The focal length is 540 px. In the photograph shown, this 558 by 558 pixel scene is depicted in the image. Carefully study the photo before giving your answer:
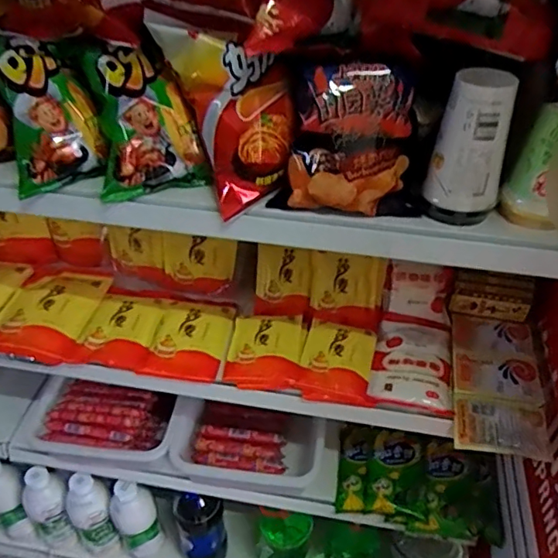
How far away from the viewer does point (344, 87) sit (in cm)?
51.9

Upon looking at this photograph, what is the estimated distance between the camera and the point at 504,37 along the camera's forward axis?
0.491m

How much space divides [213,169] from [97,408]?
613mm

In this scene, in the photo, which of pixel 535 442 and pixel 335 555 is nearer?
pixel 535 442

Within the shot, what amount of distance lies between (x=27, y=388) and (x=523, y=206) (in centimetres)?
109.2

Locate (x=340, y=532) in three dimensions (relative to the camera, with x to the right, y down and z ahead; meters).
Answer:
(0.138, 0.565, 1.183)

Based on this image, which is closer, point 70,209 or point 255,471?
point 70,209

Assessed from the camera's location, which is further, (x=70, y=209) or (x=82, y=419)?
(x=82, y=419)

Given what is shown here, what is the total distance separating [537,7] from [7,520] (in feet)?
4.663

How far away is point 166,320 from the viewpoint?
87.0 cm

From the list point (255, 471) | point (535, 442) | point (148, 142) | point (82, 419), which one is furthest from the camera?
point (82, 419)

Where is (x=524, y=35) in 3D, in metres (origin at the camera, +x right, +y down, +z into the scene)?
(0.217, -0.215, 0.491)

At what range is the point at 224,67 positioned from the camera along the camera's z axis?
1.747ft

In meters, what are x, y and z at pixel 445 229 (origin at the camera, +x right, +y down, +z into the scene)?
(0.173, -0.051, 0.567)

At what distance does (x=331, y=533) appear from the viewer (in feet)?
3.928

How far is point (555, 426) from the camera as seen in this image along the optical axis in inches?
29.26

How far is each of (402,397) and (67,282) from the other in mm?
609

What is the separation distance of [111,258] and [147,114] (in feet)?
1.410

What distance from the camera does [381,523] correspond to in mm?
922

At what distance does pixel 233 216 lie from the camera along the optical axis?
22.80 inches

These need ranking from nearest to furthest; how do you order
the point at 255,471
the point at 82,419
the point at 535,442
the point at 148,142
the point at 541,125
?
1. the point at 541,125
2. the point at 148,142
3. the point at 535,442
4. the point at 255,471
5. the point at 82,419

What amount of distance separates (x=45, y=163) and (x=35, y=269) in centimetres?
42.7

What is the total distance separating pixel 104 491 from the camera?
1.159 metres
